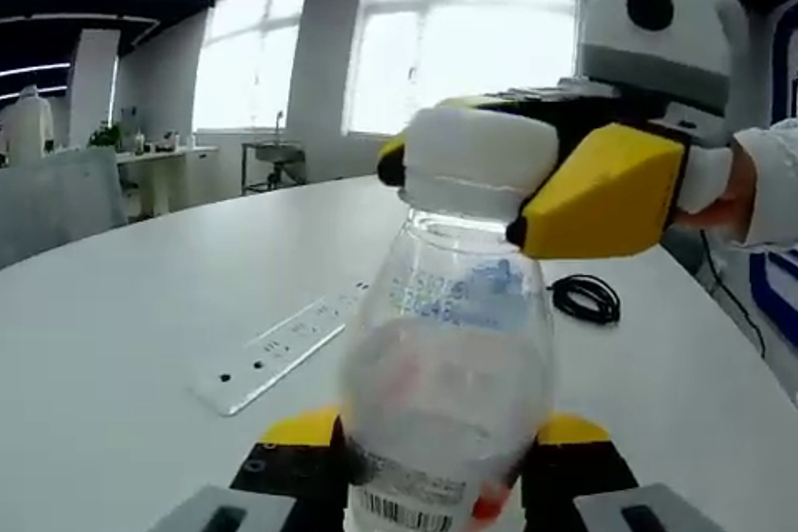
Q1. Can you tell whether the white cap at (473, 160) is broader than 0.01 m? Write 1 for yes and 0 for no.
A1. 1

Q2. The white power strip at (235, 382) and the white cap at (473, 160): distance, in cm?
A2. About 27.0 cm.

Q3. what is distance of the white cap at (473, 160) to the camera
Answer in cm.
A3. About 6.3 cm.

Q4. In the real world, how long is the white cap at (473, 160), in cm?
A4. About 2.9 cm.

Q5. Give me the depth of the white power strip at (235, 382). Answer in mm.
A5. About 238 mm.

